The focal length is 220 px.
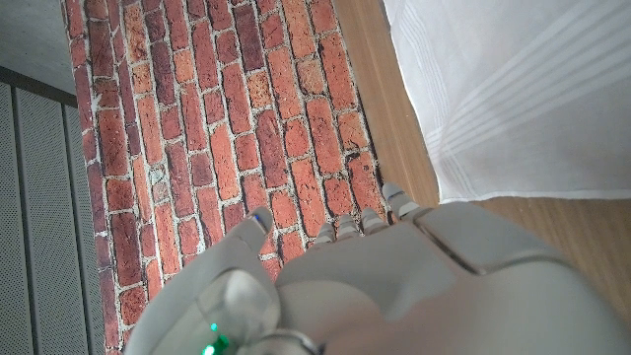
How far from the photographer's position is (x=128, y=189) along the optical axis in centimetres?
64.2

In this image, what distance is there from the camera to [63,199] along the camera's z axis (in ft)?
3.901

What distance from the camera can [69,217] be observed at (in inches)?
47.00

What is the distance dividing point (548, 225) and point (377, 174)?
1.310 feet

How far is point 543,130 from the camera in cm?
11.4

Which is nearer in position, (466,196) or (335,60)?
(466,196)

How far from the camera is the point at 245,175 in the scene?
570 mm

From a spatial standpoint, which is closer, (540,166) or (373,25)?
(540,166)

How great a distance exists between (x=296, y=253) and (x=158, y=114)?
0.533 metres

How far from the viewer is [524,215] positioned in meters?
0.144

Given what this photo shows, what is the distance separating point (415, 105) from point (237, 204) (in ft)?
1.520

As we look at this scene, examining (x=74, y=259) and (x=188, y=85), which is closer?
(x=188, y=85)

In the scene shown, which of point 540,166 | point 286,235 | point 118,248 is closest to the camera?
point 540,166

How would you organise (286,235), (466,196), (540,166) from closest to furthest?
(540,166), (466,196), (286,235)

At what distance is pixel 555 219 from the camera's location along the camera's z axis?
12.3cm

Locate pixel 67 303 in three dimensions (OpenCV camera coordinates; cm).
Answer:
(-125.4, 57.1, 113.1)

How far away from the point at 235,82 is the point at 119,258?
21.68 inches

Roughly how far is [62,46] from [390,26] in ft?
5.030

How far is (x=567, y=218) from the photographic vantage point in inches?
4.61

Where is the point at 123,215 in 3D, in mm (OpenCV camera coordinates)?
(-534, 86, 627)

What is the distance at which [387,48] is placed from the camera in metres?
0.296

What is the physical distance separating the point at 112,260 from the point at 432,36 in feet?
2.726

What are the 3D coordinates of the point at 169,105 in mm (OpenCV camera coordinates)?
(-402, -204, 623)
